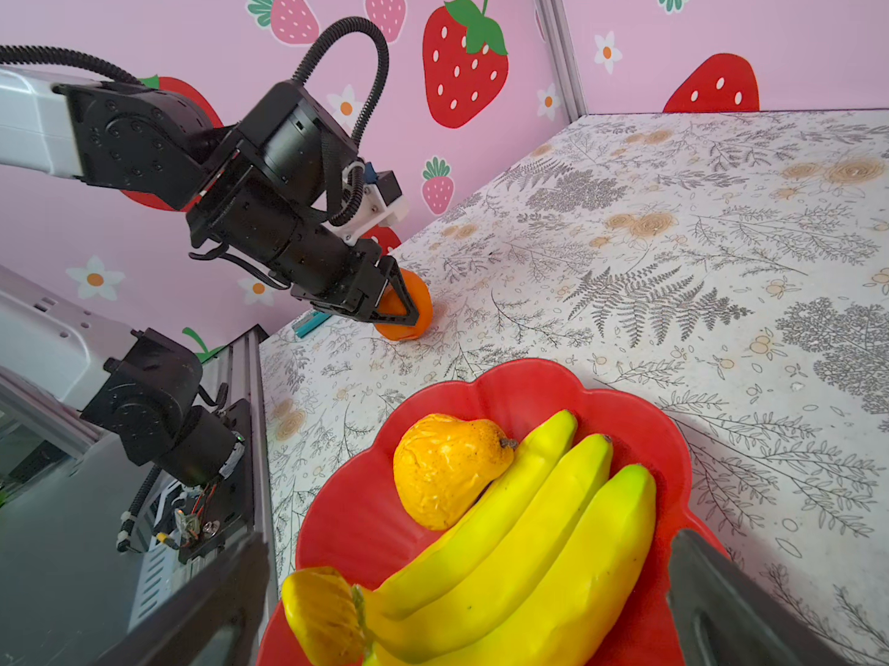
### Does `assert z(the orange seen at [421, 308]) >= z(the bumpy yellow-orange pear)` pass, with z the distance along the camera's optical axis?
Yes

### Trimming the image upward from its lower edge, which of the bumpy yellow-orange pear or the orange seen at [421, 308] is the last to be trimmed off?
The orange

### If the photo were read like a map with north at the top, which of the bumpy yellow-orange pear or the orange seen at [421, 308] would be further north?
The orange

